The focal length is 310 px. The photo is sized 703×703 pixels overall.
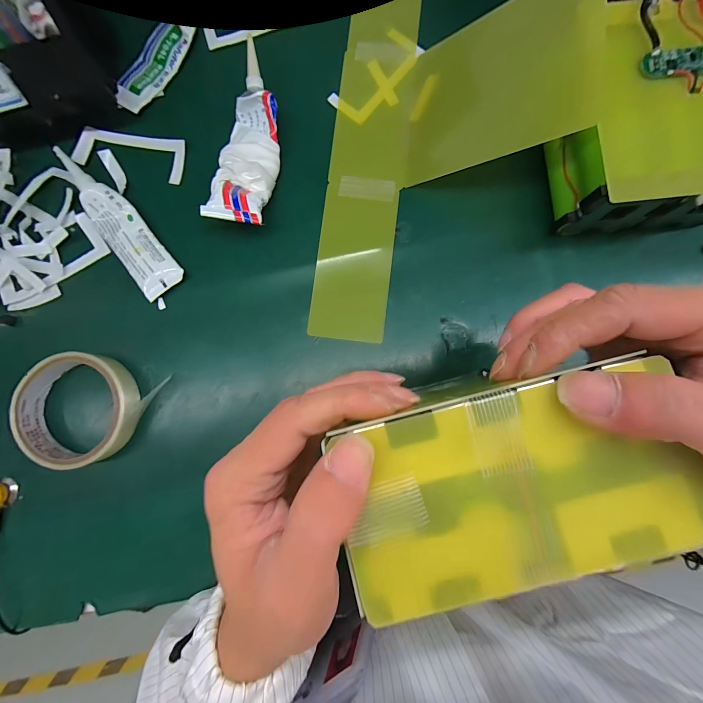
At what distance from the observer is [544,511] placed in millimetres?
118

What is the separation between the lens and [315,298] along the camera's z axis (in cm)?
27.8

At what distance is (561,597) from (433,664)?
105mm

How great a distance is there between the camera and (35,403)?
0.27m

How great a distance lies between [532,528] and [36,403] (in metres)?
0.37

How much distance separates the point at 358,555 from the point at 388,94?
0.37m

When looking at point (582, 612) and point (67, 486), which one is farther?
point (67, 486)

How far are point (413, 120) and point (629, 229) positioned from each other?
21.3cm

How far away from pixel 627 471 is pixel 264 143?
0.33 m

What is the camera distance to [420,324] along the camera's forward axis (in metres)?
0.28

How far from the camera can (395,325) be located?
10.79 inches

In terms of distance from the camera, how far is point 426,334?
274mm

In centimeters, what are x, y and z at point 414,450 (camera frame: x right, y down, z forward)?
(2.4, 3.8, 12.2)

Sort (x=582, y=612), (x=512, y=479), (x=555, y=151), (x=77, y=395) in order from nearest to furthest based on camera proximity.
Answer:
(x=512, y=479) → (x=582, y=612) → (x=555, y=151) → (x=77, y=395)

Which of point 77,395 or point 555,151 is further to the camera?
point 77,395

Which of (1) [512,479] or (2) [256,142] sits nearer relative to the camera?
(1) [512,479]

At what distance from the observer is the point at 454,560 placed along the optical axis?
0.385 ft

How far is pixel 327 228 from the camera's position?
0.28 meters

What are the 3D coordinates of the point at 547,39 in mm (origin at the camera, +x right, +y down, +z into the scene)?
(144, -229, 231)

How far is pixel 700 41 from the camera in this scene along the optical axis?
20.9 cm

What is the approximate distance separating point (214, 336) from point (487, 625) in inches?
11.70

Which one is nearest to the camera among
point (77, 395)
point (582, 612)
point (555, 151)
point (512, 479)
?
point (512, 479)

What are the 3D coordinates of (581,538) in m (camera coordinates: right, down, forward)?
(0.085, 0.069, 0.117)
